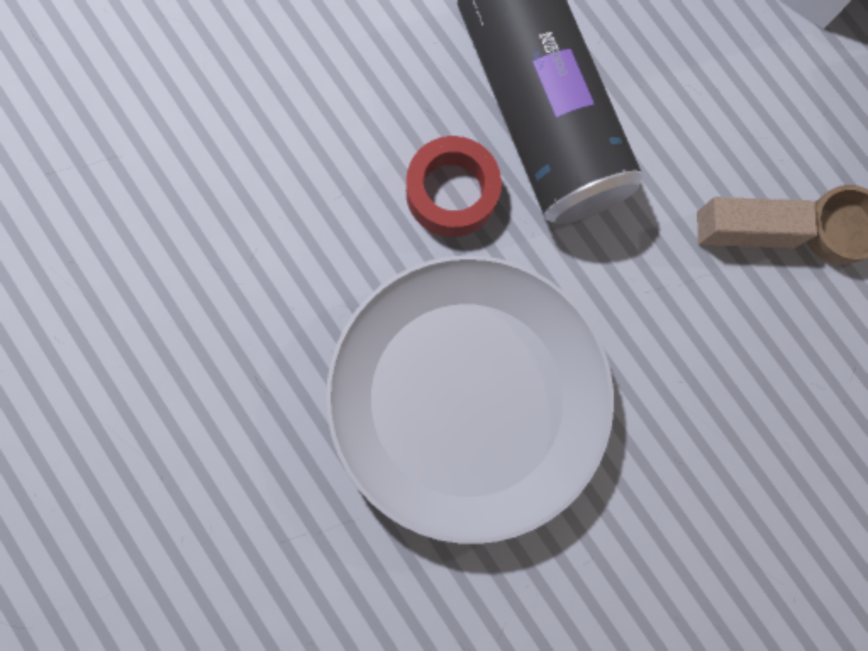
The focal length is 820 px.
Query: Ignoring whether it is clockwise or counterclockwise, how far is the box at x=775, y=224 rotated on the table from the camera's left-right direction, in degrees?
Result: Approximately 1°.
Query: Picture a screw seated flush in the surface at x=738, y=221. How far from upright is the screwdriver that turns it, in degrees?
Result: Approximately 1°.
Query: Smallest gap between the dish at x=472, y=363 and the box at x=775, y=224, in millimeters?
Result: Approximately 82 millimetres.
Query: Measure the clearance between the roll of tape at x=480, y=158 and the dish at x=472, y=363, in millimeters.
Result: Approximately 19 millimetres.
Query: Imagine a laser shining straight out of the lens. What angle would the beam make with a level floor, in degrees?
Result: Approximately 79°.
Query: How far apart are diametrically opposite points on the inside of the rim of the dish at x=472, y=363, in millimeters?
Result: Approximately 135 millimetres.
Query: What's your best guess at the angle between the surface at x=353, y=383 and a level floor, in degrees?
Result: Approximately 43°.
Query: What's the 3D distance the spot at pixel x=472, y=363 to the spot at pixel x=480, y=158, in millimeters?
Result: Approximately 106 millimetres.
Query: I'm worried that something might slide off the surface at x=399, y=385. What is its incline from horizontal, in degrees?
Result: Approximately 0°.
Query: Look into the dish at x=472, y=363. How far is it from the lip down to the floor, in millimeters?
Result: Approximately 20 millimetres.
